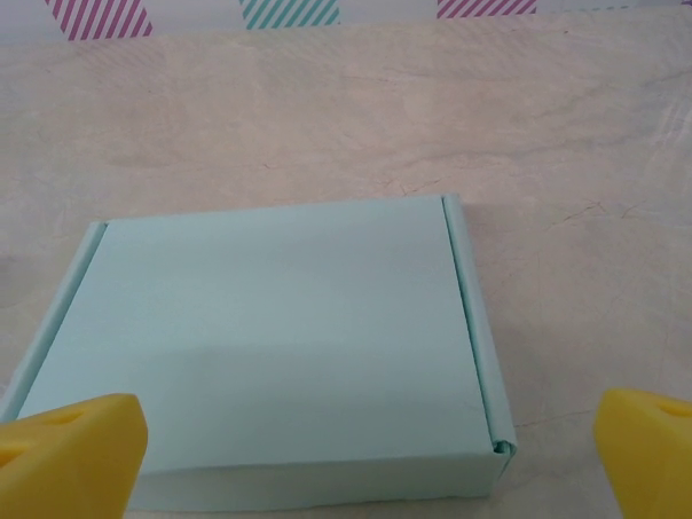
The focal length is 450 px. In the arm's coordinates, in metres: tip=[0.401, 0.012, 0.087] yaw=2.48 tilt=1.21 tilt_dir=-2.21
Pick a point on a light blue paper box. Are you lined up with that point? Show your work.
Light blue paper box: pixel (301, 347)
Spot straight below the gripper: (376, 469)
Offset right in the image: about -0.023 m
Offset up in the image: about 0.036 m
Image right, in the arm's axes = (cos(yaw), sin(yaw)) = (cos(2.48), sin(2.48)) = (-0.789, 0.614)
Image up, in the arm's axes = (-sin(yaw), cos(yaw)) = (-0.614, -0.789)
Move = offset right * image right + offset up * image up = -0.023 * (-0.789, 0.614) + 0.036 * (-0.614, -0.789) = (-0.004, -0.043) m
Goal = tip + move = (0.401, 0.012) + (-0.004, -0.043) = (0.397, -0.031) m
Length of the move = sqrt((-0.004)^2 + (-0.043)^2) = 0.043 m
Lined up (within 0.02 m)? 0.043 >= 0.02, so no
